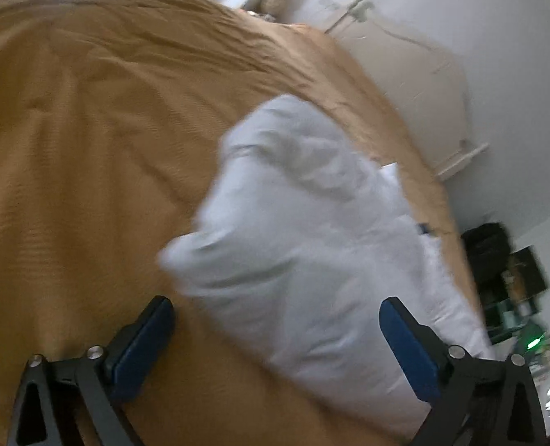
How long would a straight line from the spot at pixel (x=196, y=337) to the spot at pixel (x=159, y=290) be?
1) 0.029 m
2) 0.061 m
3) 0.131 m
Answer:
1)
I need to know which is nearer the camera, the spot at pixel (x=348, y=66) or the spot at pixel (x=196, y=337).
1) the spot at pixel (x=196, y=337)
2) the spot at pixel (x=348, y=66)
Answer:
1)
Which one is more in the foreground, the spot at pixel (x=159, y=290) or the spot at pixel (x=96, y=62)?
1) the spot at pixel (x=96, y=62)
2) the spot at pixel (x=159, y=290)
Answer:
2)
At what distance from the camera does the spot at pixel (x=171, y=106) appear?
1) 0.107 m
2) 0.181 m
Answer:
2)
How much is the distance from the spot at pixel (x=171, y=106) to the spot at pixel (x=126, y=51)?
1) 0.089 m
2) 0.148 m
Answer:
1)
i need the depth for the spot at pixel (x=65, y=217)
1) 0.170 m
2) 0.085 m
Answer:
2)
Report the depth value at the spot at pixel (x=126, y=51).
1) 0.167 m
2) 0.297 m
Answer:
1)
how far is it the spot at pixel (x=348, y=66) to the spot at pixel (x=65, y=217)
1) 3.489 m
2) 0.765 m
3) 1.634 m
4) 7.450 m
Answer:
3)
